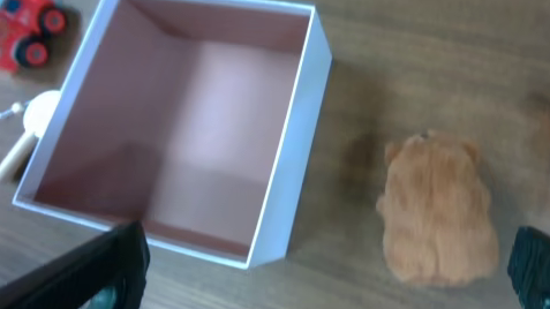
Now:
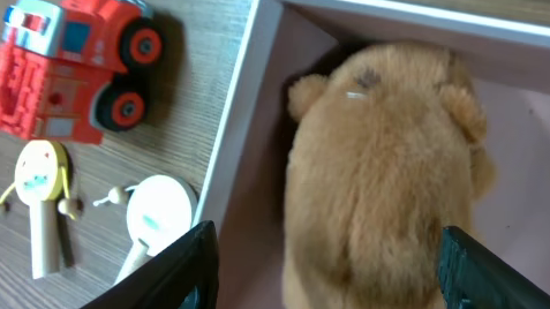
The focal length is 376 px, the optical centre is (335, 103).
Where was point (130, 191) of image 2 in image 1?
[27, 105]
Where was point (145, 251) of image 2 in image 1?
[34, 134]
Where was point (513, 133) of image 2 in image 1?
[237, 54]
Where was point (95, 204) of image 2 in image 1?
out of view
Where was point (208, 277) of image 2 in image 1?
on the gripper
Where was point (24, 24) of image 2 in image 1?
out of view
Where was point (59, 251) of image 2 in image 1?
out of view
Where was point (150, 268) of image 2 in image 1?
on the gripper
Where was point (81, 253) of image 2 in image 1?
out of view
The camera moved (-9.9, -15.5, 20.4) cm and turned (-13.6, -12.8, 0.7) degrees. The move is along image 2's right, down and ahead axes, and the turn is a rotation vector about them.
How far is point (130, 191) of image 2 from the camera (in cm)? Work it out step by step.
Match in image 1: (27, 105)
Lens distortion: small
With the camera's turn undone = (27, 105) rotated by (13.6, 12.8, -0.7) degrees = (142, 23)
Parallax in y = 23 - 191 = -168 px
Pixels from centre = 23 - 103 = -80 px
Depth = (focal length · move down - pixels from centre · move ahead) / parallax = (376 · (-15.5) - (-80) · 20.4) / (-168) = (-5828 - (-1632)) / (-168) = -4196 / (-168) = 25.0 cm
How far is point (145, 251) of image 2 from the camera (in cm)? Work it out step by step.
Match in image 1: (34, 134)
Lens distortion: small
With the camera's turn undone = (34, 134) rotated by (13.6, 12.8, -0.7) degrees = (151, 48)
Parallax in y = 48 - 251 = -203 px
Pixels from centre = 48 - 103 = -55 px
Depth = (focal length · move down - pixels from centre · move ahead) / parallax = (376 · (-15.5) - (-55) · 20.4) / (-203) = (-5828 - (-1122)) / (-203) = -4706 / (-203) = 23.2 cm
